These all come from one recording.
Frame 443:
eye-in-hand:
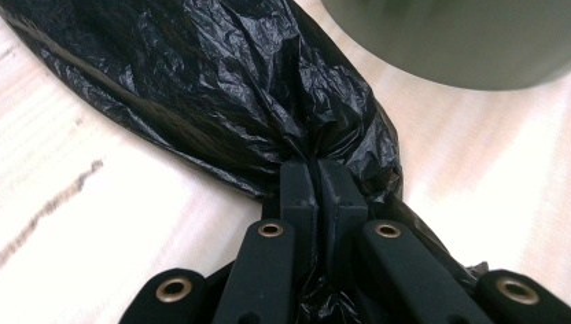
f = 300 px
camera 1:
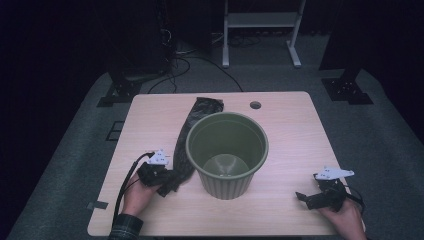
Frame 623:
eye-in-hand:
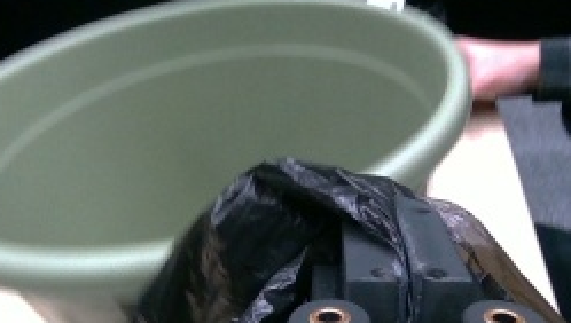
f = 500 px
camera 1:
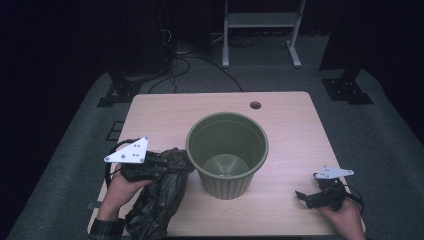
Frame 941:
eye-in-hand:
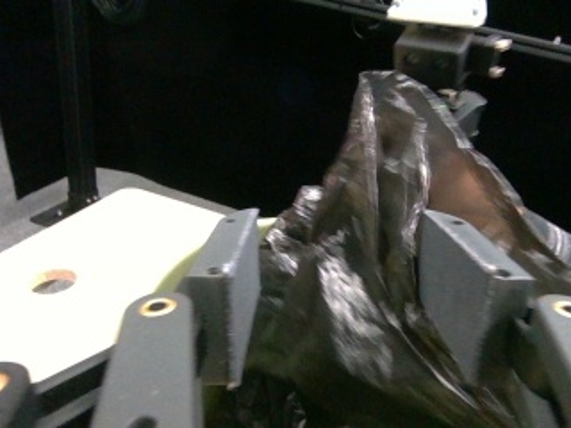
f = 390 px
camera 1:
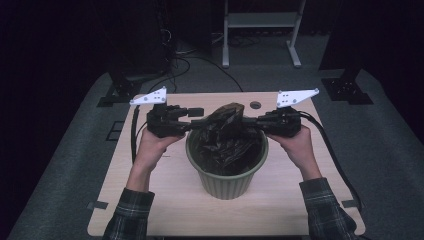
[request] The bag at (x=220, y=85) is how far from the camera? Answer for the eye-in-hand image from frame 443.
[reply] 95 mm.
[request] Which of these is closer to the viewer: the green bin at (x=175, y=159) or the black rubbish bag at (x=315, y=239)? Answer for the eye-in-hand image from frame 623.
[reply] The black rubbish bag.
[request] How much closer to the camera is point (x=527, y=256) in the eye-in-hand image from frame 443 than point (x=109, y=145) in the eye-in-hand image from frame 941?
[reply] 1525 mm.
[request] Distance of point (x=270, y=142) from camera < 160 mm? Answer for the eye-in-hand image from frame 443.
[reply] Yes.
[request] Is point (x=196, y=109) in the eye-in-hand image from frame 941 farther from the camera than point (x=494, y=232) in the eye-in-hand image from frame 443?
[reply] Yes.
